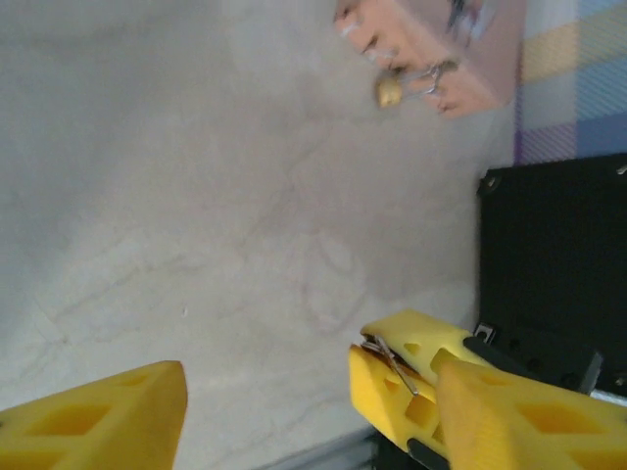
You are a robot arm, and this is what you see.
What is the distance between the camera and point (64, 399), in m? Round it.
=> 0.07
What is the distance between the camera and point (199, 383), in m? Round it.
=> 0.34
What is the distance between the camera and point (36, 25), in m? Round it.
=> 0.26
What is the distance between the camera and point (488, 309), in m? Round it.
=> 0.59
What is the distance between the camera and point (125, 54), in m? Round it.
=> 0.30
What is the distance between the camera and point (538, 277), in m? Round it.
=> 0.53
